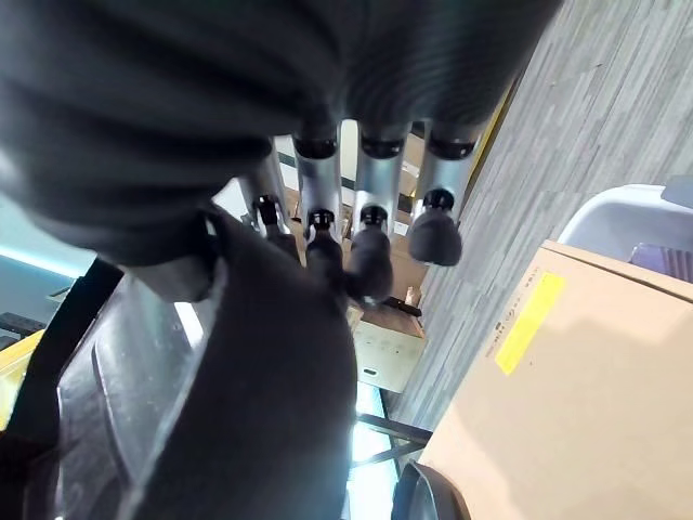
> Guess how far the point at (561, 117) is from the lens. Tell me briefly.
It's 136.6 cm away.
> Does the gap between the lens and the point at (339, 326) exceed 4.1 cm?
Yes
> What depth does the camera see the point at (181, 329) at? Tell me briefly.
About 8.2 cm.
